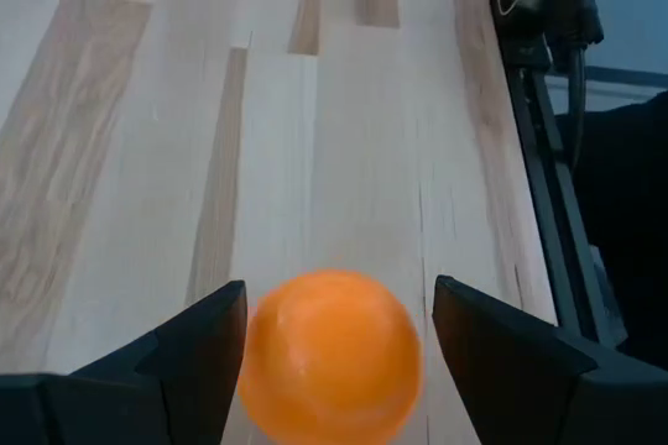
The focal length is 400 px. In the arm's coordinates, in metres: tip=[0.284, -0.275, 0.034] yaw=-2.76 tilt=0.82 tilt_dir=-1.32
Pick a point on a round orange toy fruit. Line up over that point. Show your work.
Round orange toy fruit: at (330, 376)
Spot straight below the gripper: (338, 296)
Offset right in the picture ~ -0.003 m
Offset up in the picture ~ -0.020 m
Picture right, in the arm's axes = (cos(yaw), sin(yaw)) = (cos(-2.76), sin(-2.76)) = (-0.928, -0.372)
Picture up, in the arm's axes = (-sin(yaw), cos(yaw)) = (0.372, -0.928)
Move = offset right * picture right + offset up * picture up = -0.003 * (-0.928, -0.372) + (-0.020) * (0.372, -0.928) = (-0.005, 0.020) m
Target = tip + move = (0.284, -0.275) + (-0.005, 0.020) = (0.279, -0.255) m
Length of the move = sqrt((-0.005)**2 + 0.020**2) = 0.021 m
Lined up already (within 0.02 m)? 0.021 >= 0.02, so no
